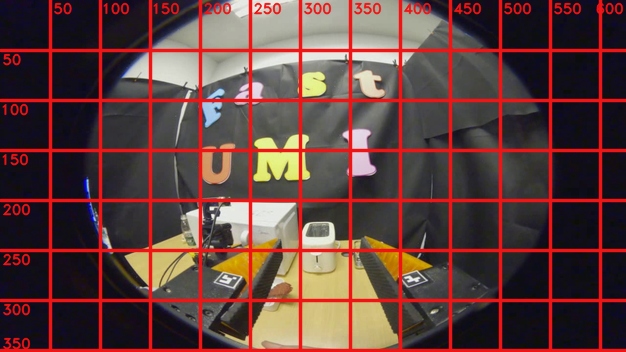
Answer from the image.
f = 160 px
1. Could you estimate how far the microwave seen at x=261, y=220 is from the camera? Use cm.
47.2cm.
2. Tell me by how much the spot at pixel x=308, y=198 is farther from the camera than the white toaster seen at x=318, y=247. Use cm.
40.9cm.
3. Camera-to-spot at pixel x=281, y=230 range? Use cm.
48.6cm.
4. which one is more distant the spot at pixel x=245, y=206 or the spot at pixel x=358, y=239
The spot at pixel x=358, y=239.
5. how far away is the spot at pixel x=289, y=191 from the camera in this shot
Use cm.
89.5cm.
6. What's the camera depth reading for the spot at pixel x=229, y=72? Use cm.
91.3cm.
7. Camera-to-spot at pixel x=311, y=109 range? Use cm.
87.4cm.
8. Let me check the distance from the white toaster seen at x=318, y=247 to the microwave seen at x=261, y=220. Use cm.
20.8cm.
